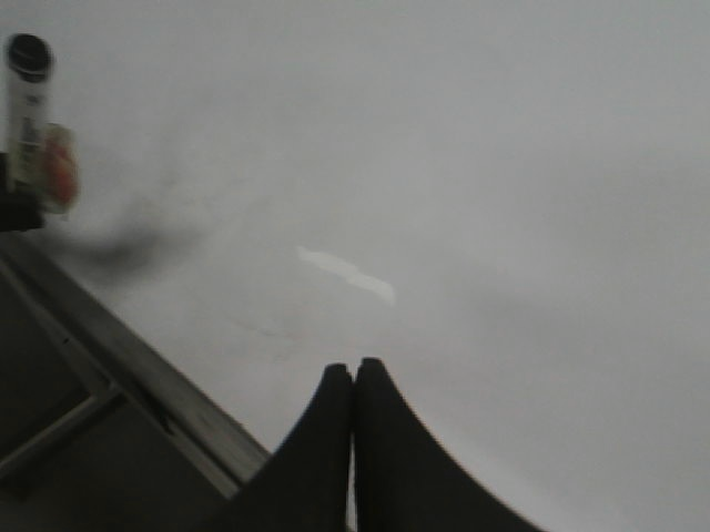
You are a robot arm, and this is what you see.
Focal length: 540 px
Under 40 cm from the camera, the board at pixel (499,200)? yes
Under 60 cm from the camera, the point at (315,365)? yes
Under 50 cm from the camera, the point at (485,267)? yes
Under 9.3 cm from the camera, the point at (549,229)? no
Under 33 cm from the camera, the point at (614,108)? yes
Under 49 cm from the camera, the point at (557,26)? yes
